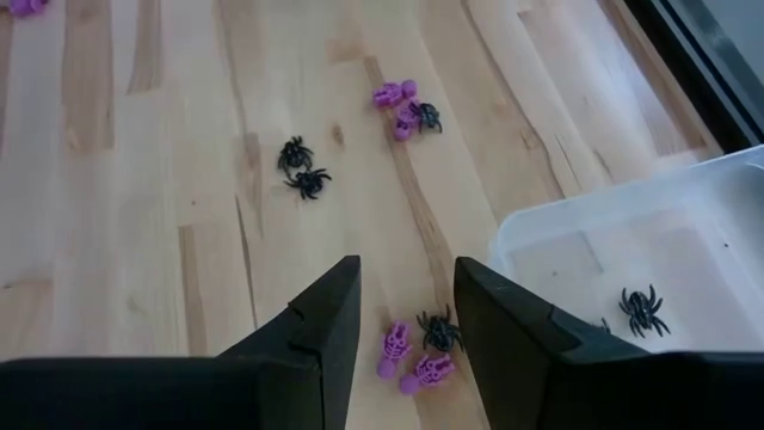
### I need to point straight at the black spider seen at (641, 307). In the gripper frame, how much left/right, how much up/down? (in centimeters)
right 15.6 cm; down 8.7 cm

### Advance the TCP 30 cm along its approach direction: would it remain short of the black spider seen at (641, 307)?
no

